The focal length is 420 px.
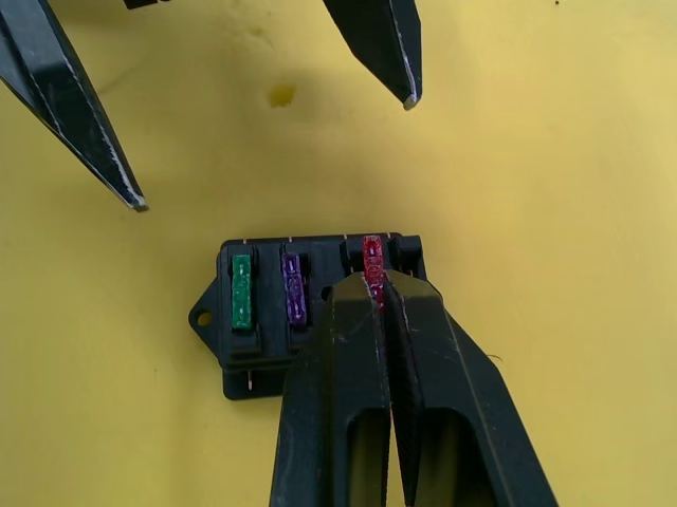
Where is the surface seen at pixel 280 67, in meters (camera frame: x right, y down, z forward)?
(-0.024, -0.076, 0.172)

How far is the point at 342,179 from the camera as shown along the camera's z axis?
160 millimetres

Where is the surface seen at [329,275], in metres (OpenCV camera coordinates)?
(-0.002, 0.007, 0.126)

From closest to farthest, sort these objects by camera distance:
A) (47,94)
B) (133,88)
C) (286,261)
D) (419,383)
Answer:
(419,383)
(47,94)
(286,261)
(133,88)

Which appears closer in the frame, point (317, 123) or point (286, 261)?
point (286, 261)

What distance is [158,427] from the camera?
0.122m

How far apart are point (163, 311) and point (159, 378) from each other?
2.1 cm

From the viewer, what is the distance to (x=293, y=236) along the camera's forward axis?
0.490 feet

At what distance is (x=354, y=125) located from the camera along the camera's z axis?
16.8 centimetres

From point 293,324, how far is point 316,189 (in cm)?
5.8

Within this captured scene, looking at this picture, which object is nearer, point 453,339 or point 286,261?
point 453,339

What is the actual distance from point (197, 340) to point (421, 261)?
76mm

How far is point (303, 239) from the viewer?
0.133m

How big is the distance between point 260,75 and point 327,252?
8.8 cm

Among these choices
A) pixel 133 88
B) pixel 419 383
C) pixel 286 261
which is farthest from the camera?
pixel 133 88

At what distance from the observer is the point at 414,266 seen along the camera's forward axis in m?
0.133

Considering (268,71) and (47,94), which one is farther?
(268,71)

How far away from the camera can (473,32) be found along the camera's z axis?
0.196 metres

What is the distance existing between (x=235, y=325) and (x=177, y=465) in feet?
0.150

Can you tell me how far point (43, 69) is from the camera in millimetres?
86

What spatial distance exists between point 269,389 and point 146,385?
37 millimetres

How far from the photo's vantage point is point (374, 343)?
6.7 centimetres

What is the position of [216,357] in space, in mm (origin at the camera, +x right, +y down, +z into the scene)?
(-39, 34, 132)
